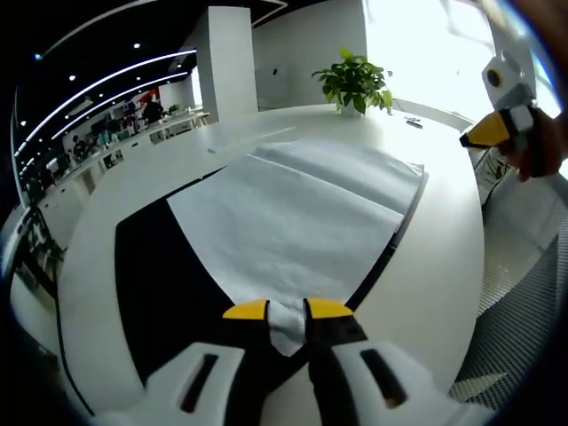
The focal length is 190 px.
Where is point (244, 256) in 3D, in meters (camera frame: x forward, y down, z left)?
(0.169, 0.041, 0.040)

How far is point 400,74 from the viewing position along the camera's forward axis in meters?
1.521

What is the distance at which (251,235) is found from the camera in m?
0.189

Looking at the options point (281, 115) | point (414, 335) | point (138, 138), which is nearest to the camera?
point (414, 335)

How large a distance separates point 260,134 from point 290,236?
456 millimetres

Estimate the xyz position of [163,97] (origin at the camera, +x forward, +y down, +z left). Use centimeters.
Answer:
(446.8, -398.5, 425.5)

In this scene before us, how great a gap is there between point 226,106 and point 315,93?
1.406 metres

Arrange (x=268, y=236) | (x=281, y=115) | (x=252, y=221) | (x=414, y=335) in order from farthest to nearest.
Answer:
(x=281, y=115), (x=252, y=221), (x=268, y=236), (x=414, y=335)

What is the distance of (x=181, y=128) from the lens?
3277 millimetres

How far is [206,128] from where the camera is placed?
2.641 feet

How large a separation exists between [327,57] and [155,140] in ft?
12.233

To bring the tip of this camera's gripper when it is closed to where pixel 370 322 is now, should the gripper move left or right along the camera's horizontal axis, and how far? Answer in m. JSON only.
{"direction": "right", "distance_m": 0.058}

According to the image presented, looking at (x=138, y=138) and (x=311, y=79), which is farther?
(x=311, y=79)

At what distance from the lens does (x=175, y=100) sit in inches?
190.37

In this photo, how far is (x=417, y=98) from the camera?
1.552 metres

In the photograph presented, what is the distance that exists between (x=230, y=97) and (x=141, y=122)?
2.653 meters

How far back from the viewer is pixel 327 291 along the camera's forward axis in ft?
0.439

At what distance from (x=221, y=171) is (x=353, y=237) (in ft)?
0.841

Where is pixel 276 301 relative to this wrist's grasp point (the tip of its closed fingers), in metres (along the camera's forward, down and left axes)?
(0.016, 0.009, 0.012)

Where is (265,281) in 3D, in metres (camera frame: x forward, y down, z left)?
(0.146, 0.057, 0.018)

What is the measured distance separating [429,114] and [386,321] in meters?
2.467

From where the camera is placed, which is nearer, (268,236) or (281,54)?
(268,236)

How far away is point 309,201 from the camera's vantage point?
0.221 m

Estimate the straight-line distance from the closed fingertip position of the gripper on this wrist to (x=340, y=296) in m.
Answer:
0.040

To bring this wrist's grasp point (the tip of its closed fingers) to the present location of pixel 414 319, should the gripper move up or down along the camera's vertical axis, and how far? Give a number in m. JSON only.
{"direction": "down", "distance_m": 0.025}

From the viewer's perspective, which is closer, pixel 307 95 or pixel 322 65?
pixel 322 65

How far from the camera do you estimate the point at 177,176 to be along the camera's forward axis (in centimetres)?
34.7
